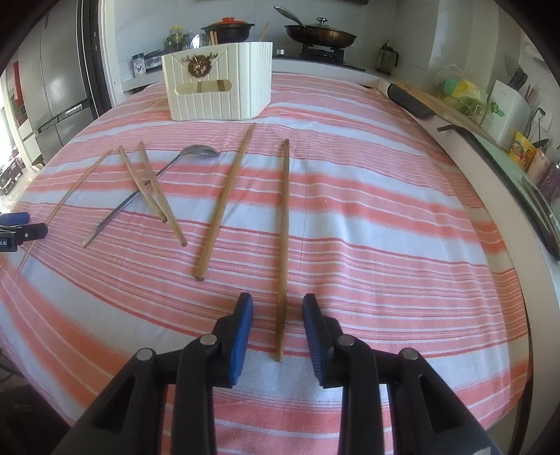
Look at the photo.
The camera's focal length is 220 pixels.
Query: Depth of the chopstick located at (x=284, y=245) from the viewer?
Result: approximately 15.2 cm
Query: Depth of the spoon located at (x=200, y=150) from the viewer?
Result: approximately 20.3 cm
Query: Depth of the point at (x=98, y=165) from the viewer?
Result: approximately 22.1 cm
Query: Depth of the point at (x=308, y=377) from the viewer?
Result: approximately 9.8 cm
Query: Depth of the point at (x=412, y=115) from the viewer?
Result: approximately 37.0 cm
